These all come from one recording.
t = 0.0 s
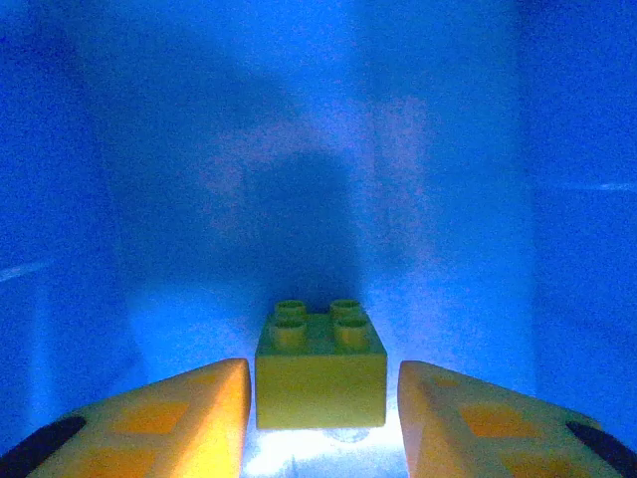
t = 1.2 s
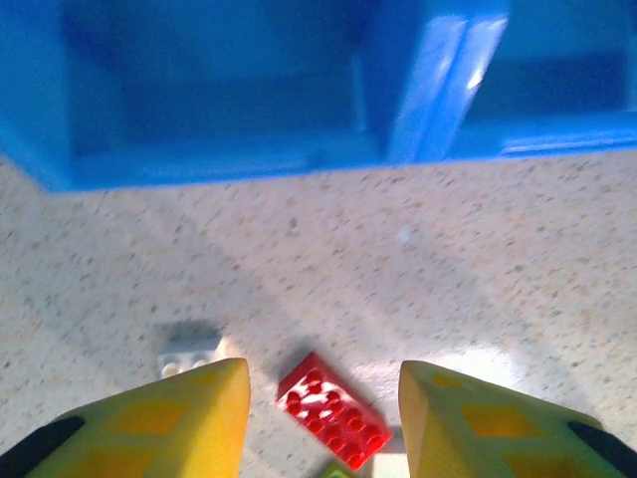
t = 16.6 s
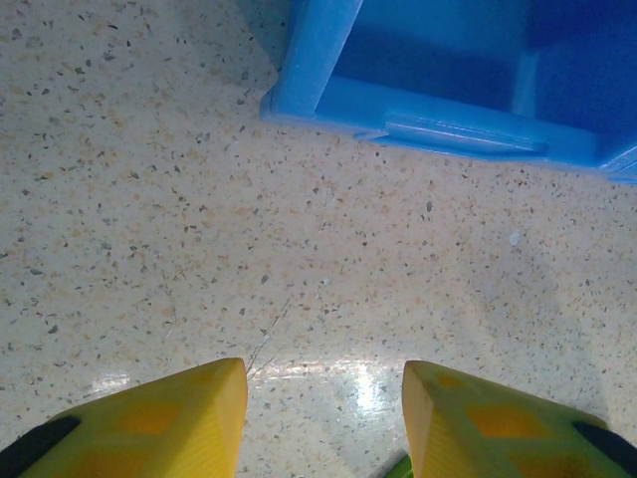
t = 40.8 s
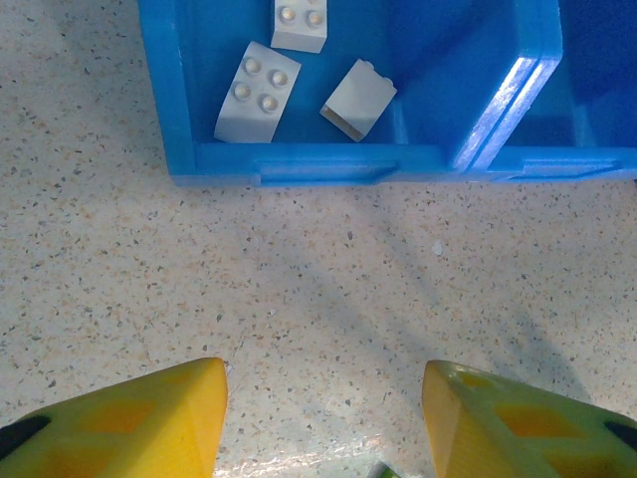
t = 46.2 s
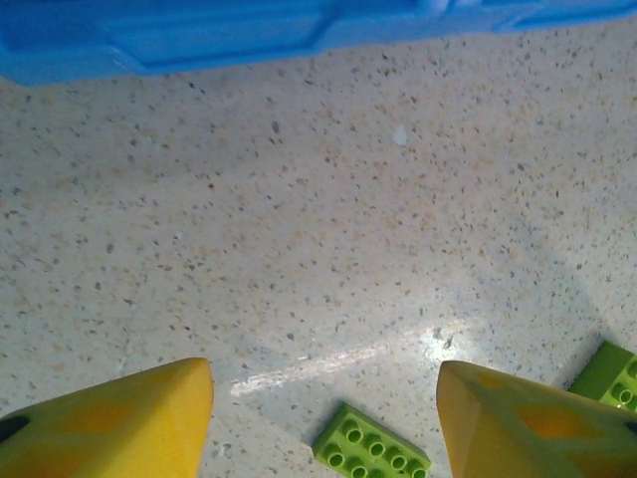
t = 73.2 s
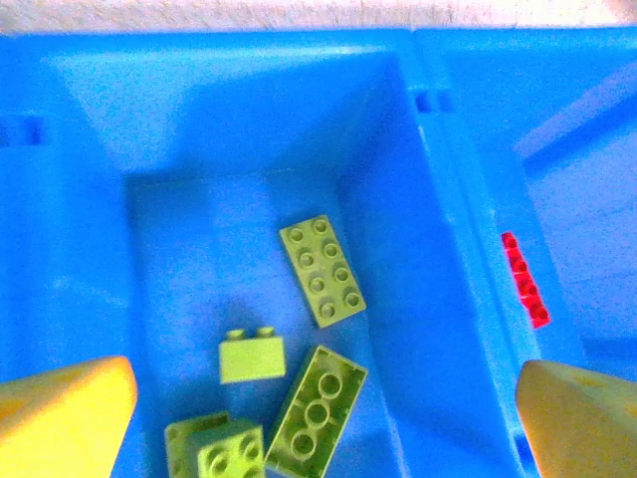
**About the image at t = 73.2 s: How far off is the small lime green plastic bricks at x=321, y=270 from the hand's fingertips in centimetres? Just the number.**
13.9

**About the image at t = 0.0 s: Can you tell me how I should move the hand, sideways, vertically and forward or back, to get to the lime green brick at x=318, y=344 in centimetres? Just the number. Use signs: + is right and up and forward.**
(-0.1, +0.6, +0.7)

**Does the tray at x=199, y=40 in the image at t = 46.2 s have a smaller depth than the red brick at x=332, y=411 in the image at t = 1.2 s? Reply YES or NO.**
YES

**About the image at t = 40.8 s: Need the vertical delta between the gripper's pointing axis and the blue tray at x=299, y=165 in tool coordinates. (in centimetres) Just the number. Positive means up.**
+1.9

